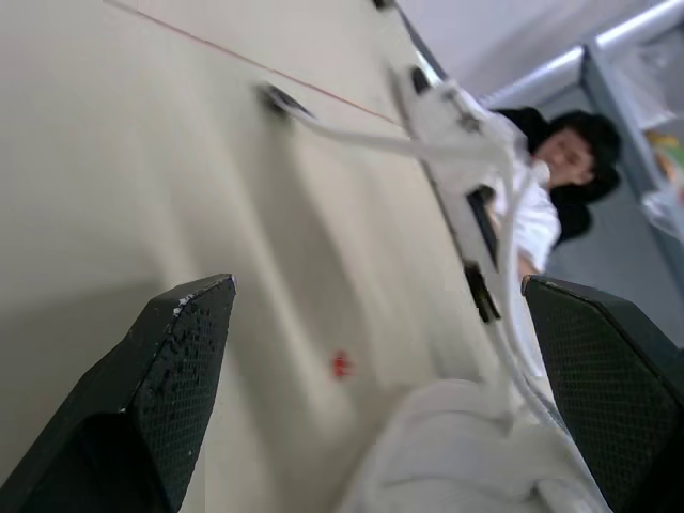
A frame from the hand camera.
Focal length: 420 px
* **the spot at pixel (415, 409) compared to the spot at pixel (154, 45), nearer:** The spot at pixel (154, 45)
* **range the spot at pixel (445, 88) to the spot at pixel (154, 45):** 32 cm
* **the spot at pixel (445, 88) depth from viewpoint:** 39 cm
